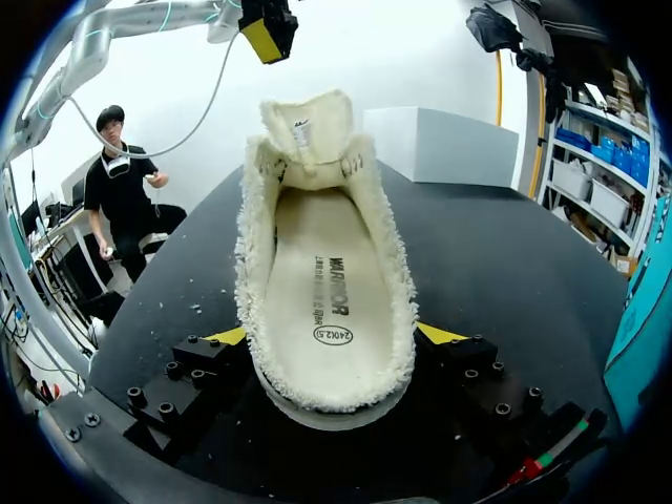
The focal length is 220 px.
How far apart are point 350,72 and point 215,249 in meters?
1.528

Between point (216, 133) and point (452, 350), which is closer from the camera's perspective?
point (452, 350)

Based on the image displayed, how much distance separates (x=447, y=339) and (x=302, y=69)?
5.263ft

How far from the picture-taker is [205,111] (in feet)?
3.596

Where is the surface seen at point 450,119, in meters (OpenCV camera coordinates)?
(0.207, -0.238, 0.314)

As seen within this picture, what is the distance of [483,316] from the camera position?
0.412 ft

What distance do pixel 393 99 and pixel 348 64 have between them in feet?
1.331

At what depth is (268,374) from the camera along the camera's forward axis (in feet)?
0.238

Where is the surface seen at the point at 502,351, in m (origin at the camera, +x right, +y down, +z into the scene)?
(0.103, 0.063, 0.099)

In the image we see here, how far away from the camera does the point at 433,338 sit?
0.086 m

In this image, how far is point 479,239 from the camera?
211 millimetres

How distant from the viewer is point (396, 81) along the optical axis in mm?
1194

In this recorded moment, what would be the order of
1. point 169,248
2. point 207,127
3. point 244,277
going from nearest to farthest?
point 244,277 → point 169,248 → point 207,127

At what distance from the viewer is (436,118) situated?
31.3 centimetres

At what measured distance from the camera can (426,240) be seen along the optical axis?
211 mm

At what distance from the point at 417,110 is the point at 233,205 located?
0.340 m

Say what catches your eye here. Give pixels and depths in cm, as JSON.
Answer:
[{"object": "tongue", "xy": [310, 120], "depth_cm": 15.2}]

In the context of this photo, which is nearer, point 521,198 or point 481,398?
point 481,398
